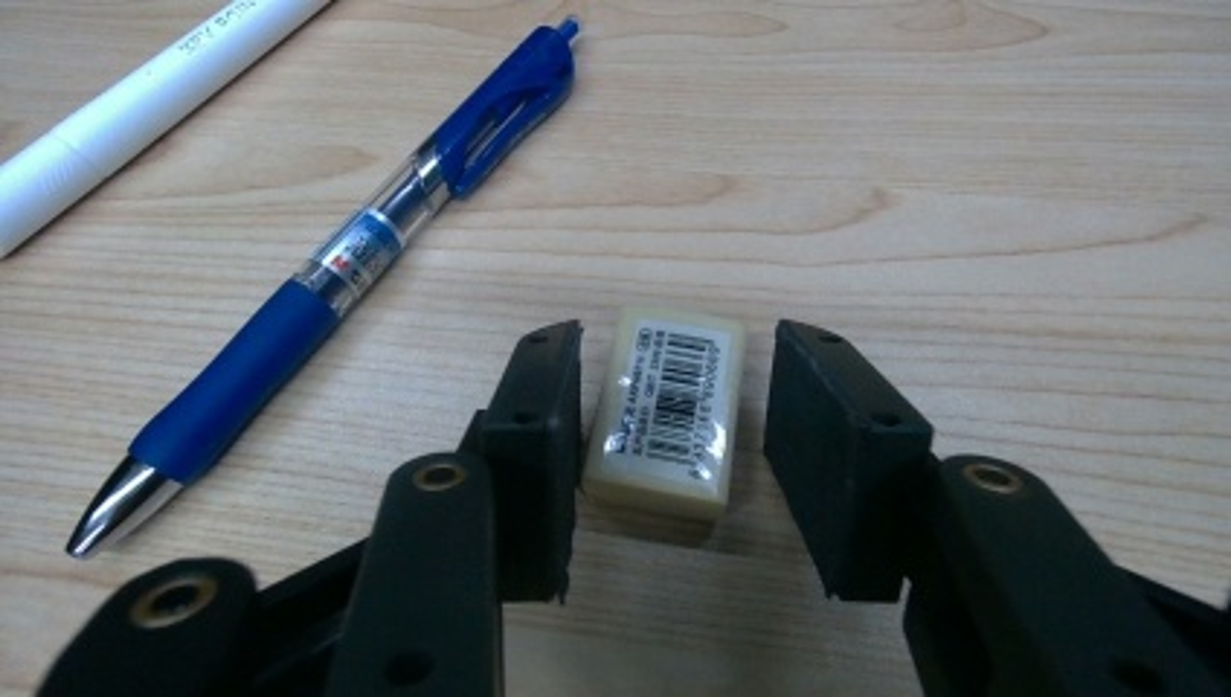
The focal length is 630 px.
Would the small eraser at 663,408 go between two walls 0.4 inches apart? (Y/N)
N
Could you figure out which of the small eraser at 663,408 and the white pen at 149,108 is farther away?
white pen
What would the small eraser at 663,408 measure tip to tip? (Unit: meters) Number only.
0.034
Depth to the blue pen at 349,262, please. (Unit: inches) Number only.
4.7
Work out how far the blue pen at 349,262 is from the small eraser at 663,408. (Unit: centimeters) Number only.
6.6
